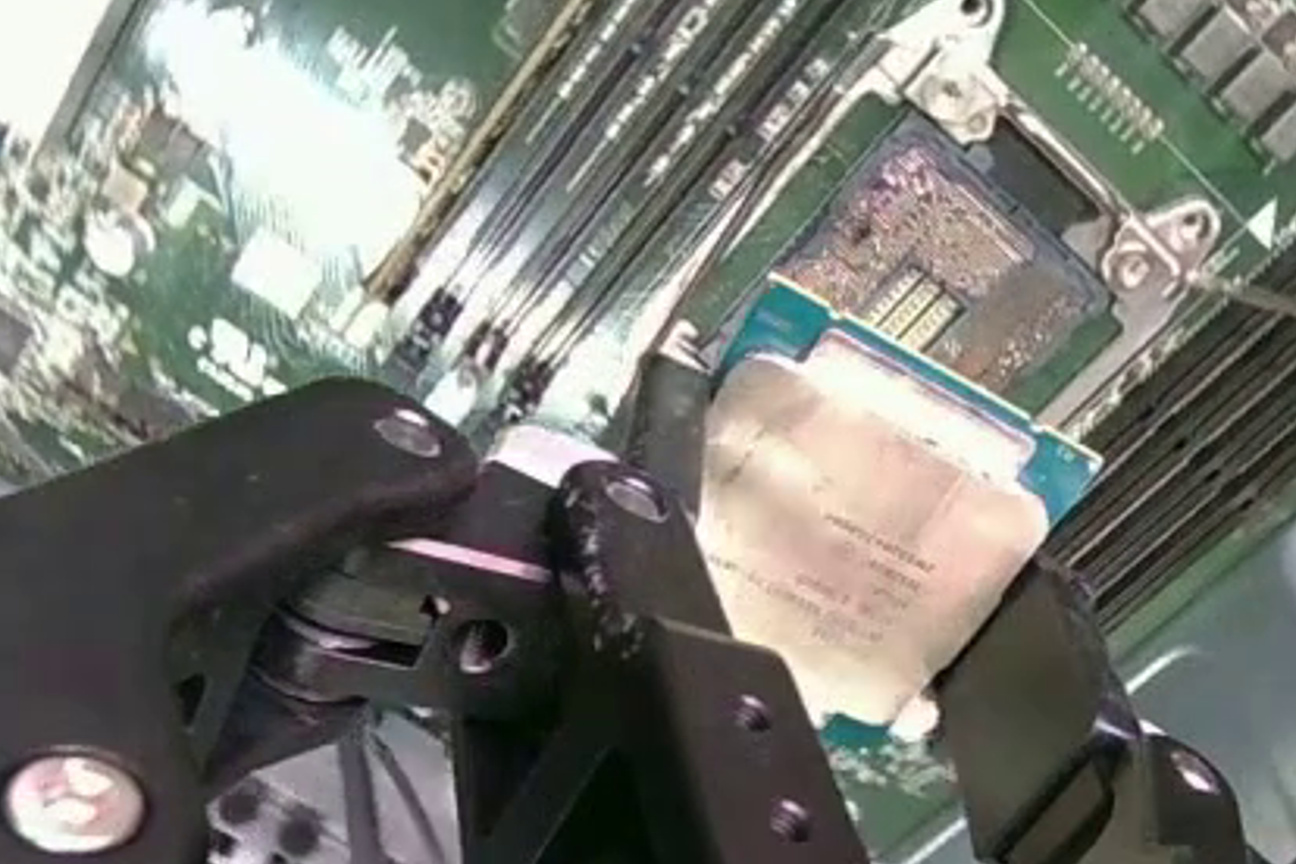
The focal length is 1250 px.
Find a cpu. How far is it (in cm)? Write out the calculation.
Pixel: (865, 511)
Edge pixels: (705, 439), (991, 607)
Apparent size = √((991 − 705)² + (607 − 439)²) = 332 px
Physical size ≈ 4.1 cm
Distance = focal length × physical size ÷ apparent size = 1250 × 4.1 ÷ 332 = 15.4 cm
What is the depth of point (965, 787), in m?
0.145
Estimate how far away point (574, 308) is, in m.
0.230
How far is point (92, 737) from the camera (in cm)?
6.6
